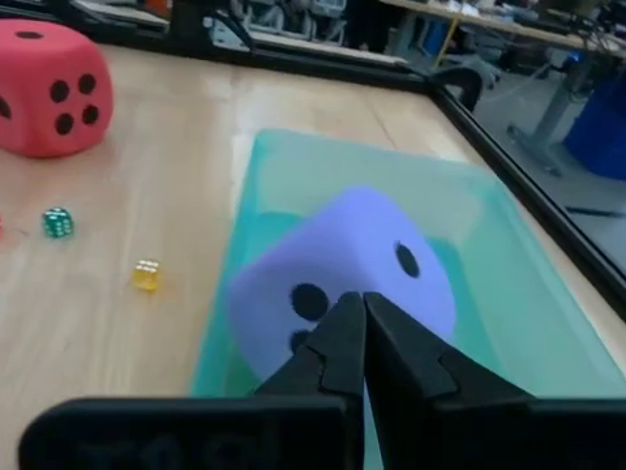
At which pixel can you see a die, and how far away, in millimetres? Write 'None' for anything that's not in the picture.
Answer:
(350, 266), 163 mm
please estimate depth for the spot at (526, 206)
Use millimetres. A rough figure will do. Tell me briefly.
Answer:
The distance between the lens and the spot at (526, 206) is 439 mm.
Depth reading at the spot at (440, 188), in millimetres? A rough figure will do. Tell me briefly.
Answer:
The spot at (440, 188) lies at roughly 348 mm from the camera.
